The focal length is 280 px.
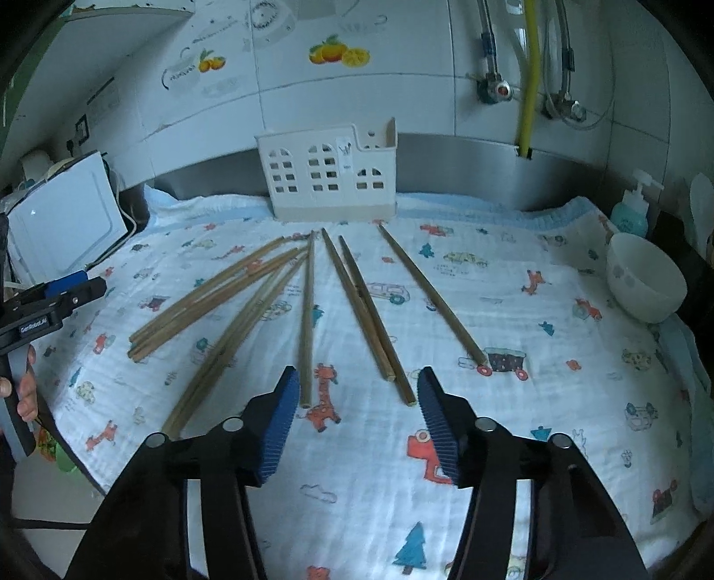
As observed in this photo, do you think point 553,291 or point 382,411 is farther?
point 553,291

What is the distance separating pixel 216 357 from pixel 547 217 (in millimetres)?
478

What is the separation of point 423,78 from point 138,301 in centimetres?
53.5

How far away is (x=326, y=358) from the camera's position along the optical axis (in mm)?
207

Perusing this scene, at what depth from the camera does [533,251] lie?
11.63 inches

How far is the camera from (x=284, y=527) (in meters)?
0.11

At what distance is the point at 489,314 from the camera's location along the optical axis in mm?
226

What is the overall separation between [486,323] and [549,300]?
87 millimetres

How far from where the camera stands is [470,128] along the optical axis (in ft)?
1.17

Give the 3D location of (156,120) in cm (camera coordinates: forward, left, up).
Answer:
(38.4, 44.3, 40.6)

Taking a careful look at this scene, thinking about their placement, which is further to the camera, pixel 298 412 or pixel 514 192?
pixel 514 192

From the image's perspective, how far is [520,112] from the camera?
0.31m

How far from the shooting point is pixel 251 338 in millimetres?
226

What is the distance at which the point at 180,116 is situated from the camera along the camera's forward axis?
0.38 meters

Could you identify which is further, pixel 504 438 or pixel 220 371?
pixel 220 371

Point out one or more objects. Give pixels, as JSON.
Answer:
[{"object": "soap bottle", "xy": [631, 205]}, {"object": "white bowl", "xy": [644, 277]}]

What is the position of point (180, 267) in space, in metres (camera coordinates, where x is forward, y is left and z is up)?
(0.337, 0.255, 0.053)

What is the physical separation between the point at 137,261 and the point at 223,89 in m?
0.36
